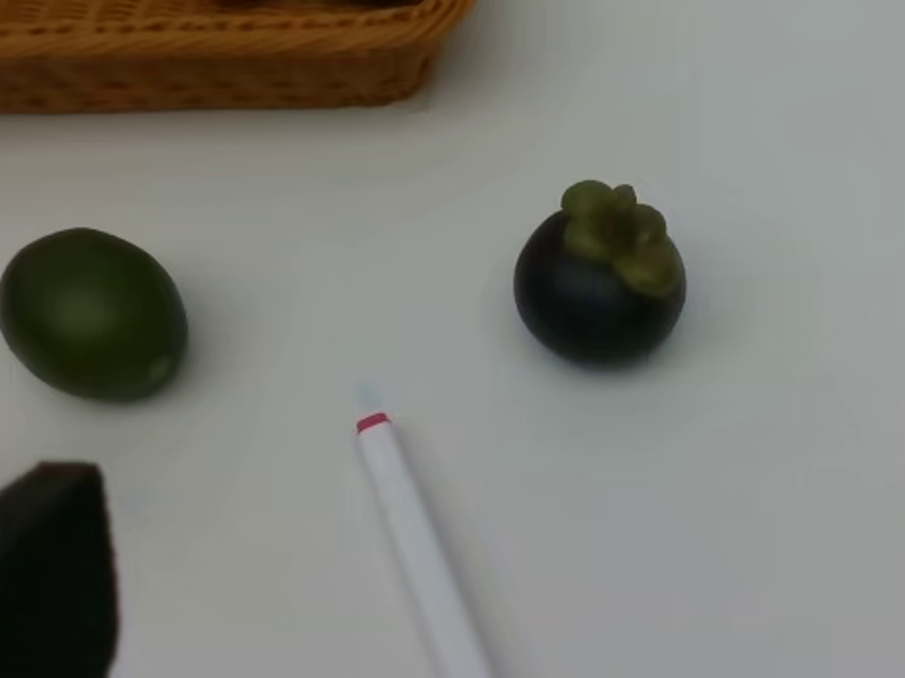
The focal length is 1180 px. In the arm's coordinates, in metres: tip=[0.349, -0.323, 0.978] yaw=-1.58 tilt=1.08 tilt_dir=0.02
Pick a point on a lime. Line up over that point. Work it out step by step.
Lime: pixel (95, 310)
Going straight down, the gripper lands: below the image
Error right in the image ≈ -0.162 m
Error up in the image ≈ 0.181 m
Image right, in the arm's axes = (cos(yaw), sin(yaw)) = (cos(-1.58), sin(-1.58)) = (-0.009, -1.000)
Image up, in the arm's axes = (-sin(yaw), cos(yaw)) = (1.000, -0.009)
Move = error right * image right + error up * image up = -0.162 * (-0.009, -1.000) + 0.181 * (1.000, -0.009) = (0.182, 0.160) m
Target = tip + move = (0.349, -0.323) + (0.182, 0.160) = (0.531, -0.163) m
Length of the move = sqrt(0.182^2 + 0.160^2) = 0.242 m
Lined up to begin with (within 0.02 m)? 0.242 >= 0.02, so no
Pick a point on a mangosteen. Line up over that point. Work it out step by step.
Mangosteen: pixel (602, 277)
Going straight down, the gripper lands: below the image
Error right in the image ≈ 0.012 m
Error up in the image ≈ 0.187 m
Image right, in the arm's axes = (cos(yaw), sin(yaw)) = (cos(-1.58), sin(-1.58)) = (-0.009, -1.000)
Image up, in the arm's axes = (-sin(yaw), cos(yaw)) = (1.000, -0.009)
Move = error right * image right + error up * image up = 0.012 * (-0.009, -1.000) + 0.187 * (1.000, -0.009) = (0.187, -0.014) m
Target = tip + move = (0.349, -0.323) + (0.187, -0.014) = (0.536, -0.337) m
Length of the move = sqrt(0.187^2 + (-0.014)^2) = 0.188 m
Lined up to begin with (within 0.02 m)? 0.188 >= 0.02, so no
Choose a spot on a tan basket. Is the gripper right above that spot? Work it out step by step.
Tan basket: pixel (190, 63)
Going straight down, the gripper lands: below the image
Error right in the image ≈ -0.156 m
Error up in the image ≈ 0.317 m
Image right, in the arm's axes = (cos(yaw), sin(yaw)) = (cos(-1.58), sin(-1.58)) = (-0.009, -1.000)
Image up, in the arm's axes = (-sin(yaw), cos(yaw)) = (1.000, -0.009)
Move = error right * image right + error up * image up = -0.156 * (-0.009, -1.000) + 0.317 * (1.000, -0.009) = (0.318, 0.153) m
Target = tip + move = (0.349, -0.323) + (0.318, 0.153) = (0.667, -0.170) m
Length of the move = sqrt(0.318^2 + 0.153^2) = 0.353 m
Lined up (within 0.02 m)? 0.353 >= 0.02, so no
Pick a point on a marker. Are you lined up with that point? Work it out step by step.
Marker: pixel (418, 520)
Going straight down, the gripper lands: below the image
Error right in the image ≈ -0.051 m
Error up in the image ≈ 0.117 m
Image right, in the arm's axes = (cos(yaw), sin(yaw)) = (cos(-1.58), sin(-1.58)) = (-0.009, -1.000)
Image up, in the arm's axes = (-sin(yaw), cos(yaw)) = (1.000, -0.009)
Move = error right * image right + error up * image up = -0.051 * (-0.009, -1.000) + 0.117 * (1.000, -0.009) = (0.117, 0.050) m
Target = tip + move = (0.349, -0.323) + (0.117, 0.050) = (0.466, -0.273) m
Length of the move = sqrt(0.117^2 + 0.050^2) = 0.127 m
Lined up (within 0.02 m)? 0.127 >= 0.02, so no
